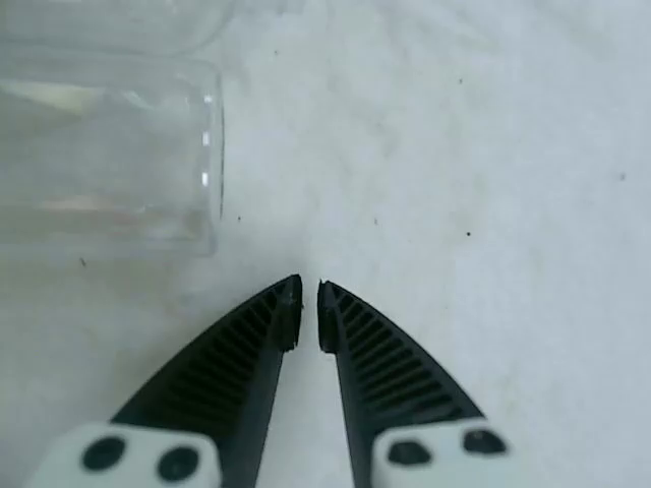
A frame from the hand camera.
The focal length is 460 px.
Q: What distance separates the spot at pixel (360,41) from the camera? (in inches)
A: about 5.1 inches
Q: Checking: how far is the spot at pixel (96,202) from my camera right now? (in inches)
A: about 4.7 inches
Q: Along the viewing direction, how far away is the spot at pixel (302,433)? (in inches)
A: about 5.3 inches
Q: Q: distance between the spot at pixel (302,433) and the spot at pixel (360,41)? (in inches)
A: about 4.5 inches
Q: Looking at this photo, what's the depth of the spot at pixel (560,120)? (in inches)
A: about 5.5 inches
Q: From the camera, how far is the spot at pixel (84,23)? (in inches)
A: about 4.6 inches
